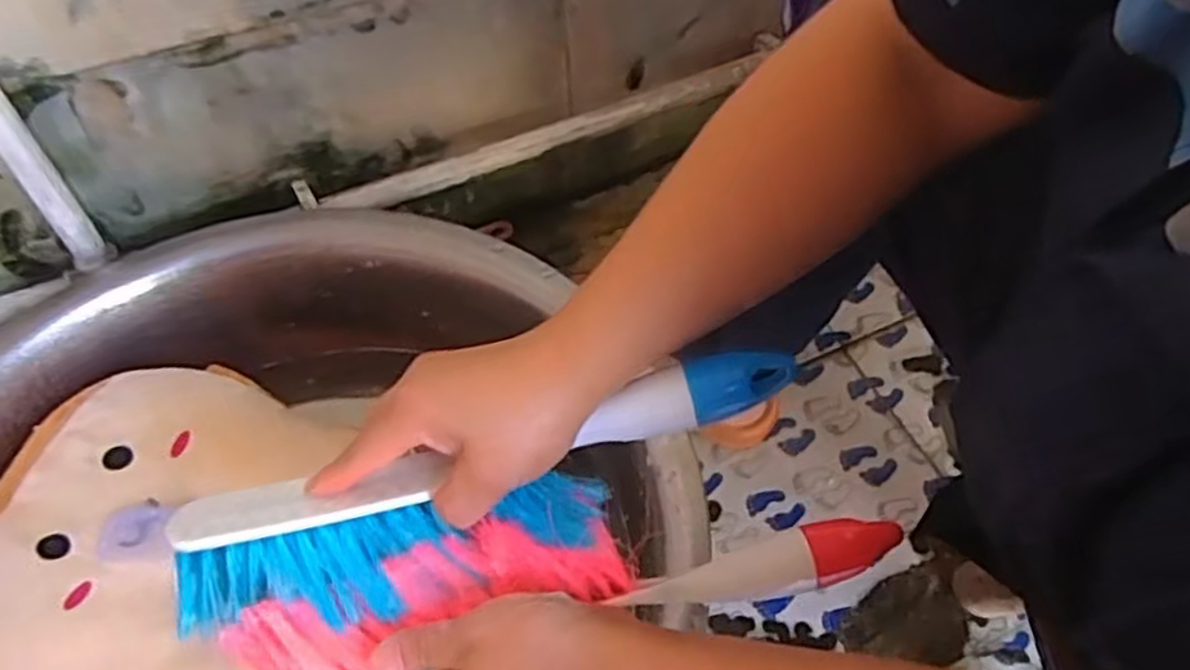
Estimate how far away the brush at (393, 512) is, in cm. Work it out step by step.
Edges: (172, 550), (795, 376)
Actual span across the line of sight ≈ 30.9 cm
Span in pixels = √((795 - 172)² + (550 - 376)²) = 647 px
Focal length ≈ 830 px
Depth = focal length × actual span / span in pixels = 830 × 30.9 / 647 = 39.6 cm
